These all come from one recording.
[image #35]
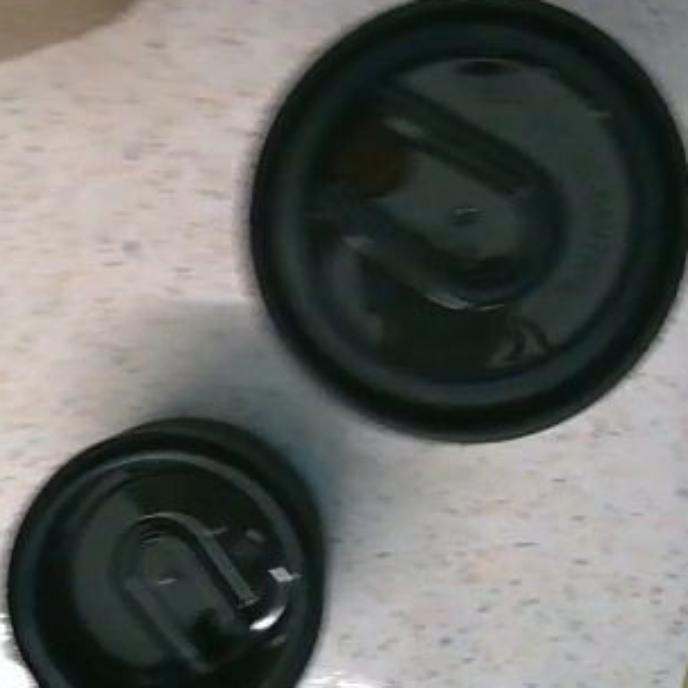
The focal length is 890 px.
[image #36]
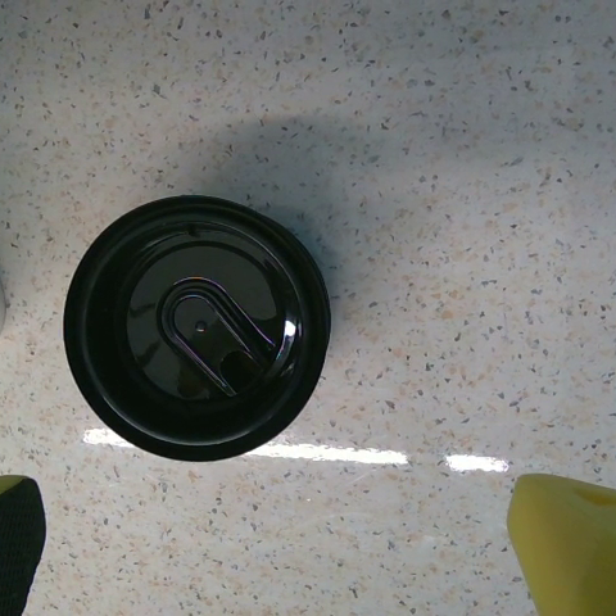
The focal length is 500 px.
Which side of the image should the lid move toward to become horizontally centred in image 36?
right

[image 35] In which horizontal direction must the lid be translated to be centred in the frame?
left

